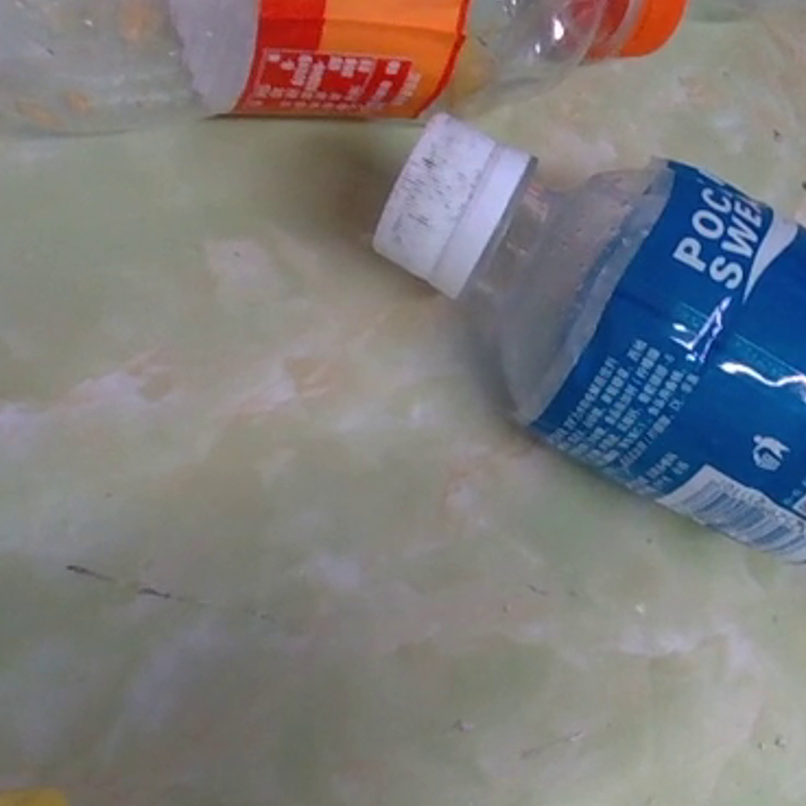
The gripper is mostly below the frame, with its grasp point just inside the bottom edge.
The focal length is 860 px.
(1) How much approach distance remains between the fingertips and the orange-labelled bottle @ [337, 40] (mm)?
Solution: 106mm more.
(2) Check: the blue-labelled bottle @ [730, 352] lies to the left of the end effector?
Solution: nope
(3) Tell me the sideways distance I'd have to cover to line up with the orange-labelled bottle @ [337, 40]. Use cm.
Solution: 3.0cm to the left, roughly.
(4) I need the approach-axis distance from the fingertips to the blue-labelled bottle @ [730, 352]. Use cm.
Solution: It's 7.9cm.
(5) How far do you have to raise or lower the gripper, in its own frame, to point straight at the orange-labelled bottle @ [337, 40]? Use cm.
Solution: Move 7.2cm up.
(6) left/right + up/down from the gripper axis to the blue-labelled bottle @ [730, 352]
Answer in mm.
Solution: You'd move 40mm to the right and 23mm up.
